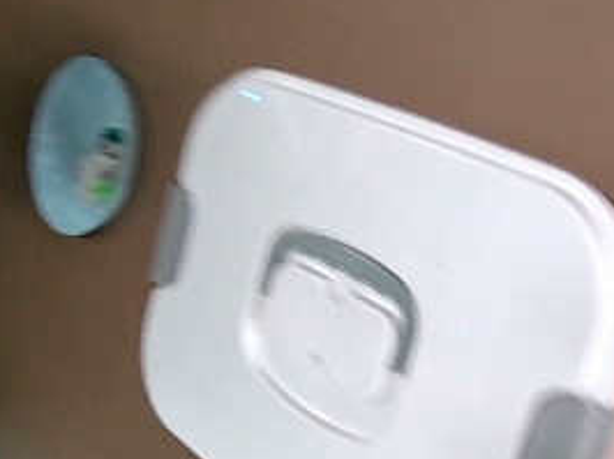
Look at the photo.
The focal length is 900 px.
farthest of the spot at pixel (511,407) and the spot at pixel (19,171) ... the spot at pixel (19,171)
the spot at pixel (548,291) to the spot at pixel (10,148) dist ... 35.1 inches
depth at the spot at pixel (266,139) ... 20.9 inches
